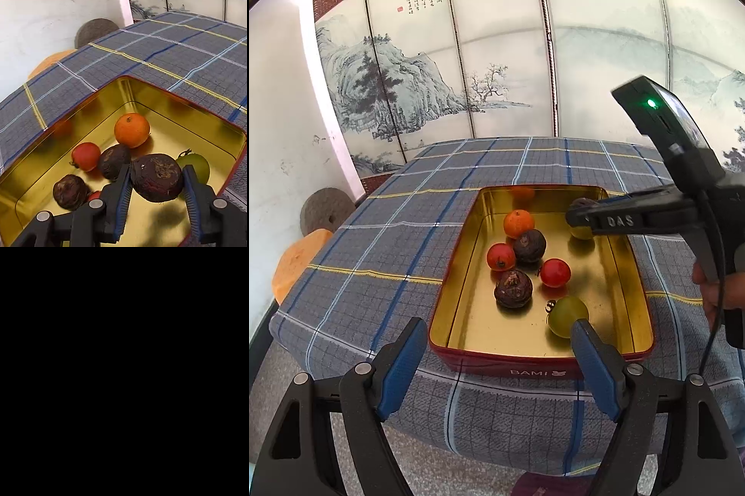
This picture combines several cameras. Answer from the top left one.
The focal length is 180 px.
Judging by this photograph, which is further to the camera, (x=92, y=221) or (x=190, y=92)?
(x=190, y=92)

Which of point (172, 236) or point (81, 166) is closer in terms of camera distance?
point (172, 236)

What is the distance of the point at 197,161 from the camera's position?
142 mm

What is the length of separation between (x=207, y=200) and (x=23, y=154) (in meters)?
0.192

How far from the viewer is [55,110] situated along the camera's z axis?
30.6cm

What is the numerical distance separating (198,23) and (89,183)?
1.633 feet

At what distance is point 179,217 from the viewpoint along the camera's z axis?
143 mm

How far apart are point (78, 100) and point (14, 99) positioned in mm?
229

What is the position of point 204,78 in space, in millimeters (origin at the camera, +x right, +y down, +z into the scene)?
(128, -74, 261)

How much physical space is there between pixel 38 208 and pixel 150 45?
381 mm

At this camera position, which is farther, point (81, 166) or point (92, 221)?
point (81, 166)

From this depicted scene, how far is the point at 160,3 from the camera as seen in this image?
116.8 cm

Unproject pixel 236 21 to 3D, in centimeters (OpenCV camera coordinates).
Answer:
(59.9, -58.0, 73.3)

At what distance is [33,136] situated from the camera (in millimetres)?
277

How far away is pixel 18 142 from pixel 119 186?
0.263m

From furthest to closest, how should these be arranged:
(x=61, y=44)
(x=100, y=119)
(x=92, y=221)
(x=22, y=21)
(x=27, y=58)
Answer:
(x=61, y=44) > (x=27, y=58) > (x=22, y=21) > (x=100, y=119) > (x=92, y=221)

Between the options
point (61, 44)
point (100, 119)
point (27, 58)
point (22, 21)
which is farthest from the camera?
point (61, 44)

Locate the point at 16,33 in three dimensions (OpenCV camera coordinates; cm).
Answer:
(-92.5, -72.3, 116.2)

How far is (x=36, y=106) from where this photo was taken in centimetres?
33.5

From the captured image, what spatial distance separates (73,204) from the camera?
0.540 feet

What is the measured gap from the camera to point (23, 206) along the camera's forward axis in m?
0.193

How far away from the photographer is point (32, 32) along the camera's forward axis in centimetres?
124.4

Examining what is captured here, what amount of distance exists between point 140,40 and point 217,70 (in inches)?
8.82
